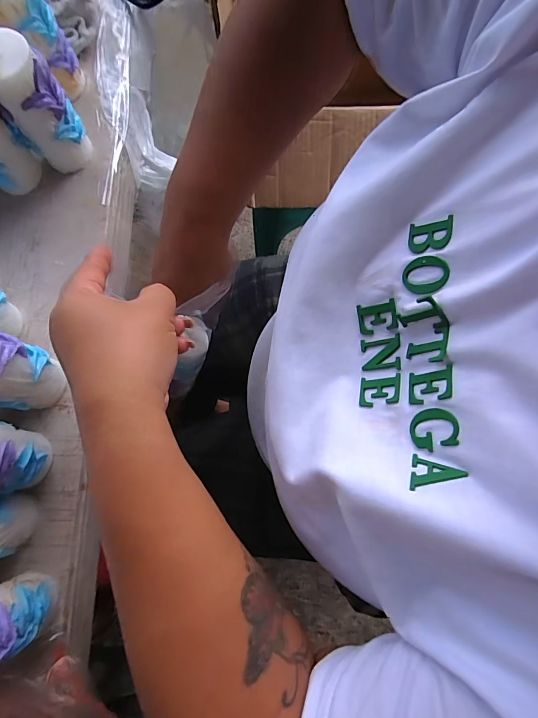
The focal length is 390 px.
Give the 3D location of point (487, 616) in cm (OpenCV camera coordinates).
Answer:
(8.8, 10.2, 15.5)

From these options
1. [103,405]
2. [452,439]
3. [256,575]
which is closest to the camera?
[452,439]

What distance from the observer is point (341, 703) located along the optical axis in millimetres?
184

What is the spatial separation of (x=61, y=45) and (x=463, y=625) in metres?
0.540

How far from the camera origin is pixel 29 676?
306 mm

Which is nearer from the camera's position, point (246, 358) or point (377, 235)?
point (377, 235)

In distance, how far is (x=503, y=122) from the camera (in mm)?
169

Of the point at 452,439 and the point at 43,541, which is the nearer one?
the point at 452,439

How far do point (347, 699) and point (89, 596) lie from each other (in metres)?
0.249

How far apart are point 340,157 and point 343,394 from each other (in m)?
0.455

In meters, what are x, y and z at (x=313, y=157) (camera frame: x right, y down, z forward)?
(0.064, -0.285, 0.535)

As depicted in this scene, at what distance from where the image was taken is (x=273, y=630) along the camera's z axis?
0.203 m

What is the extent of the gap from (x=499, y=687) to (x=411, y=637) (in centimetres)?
4.5

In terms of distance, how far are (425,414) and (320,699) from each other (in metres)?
0.148

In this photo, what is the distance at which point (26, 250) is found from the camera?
15.26 inches

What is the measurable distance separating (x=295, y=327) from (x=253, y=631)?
159mm

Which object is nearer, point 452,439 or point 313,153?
point 452,439

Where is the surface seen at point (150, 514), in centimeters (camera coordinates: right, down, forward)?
(-5.5, 7.3, 18.6)

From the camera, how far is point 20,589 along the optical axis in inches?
11.47

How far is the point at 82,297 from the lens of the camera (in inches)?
8.48

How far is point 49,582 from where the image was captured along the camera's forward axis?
1.042ft

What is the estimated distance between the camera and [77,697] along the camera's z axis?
0.298 meters

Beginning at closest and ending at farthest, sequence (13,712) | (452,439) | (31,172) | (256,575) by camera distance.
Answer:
(452,439)
(256,575)
(13,712)
(31,172)
